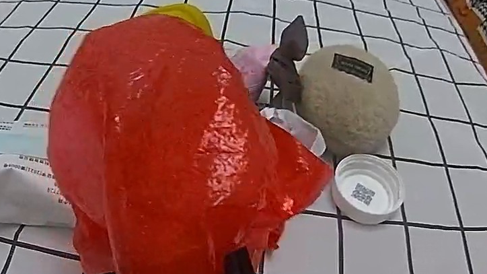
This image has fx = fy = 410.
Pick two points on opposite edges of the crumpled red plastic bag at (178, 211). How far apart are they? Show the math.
True size ≈ 8.6 cm
Edge pixels: (75, 248), (321, 161)
Size in pixels = √((321 - 75)² + (248 - 161)²) = 261 px
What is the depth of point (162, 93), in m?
0.10
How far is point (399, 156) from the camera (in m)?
0.23
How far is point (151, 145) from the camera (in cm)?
9.9
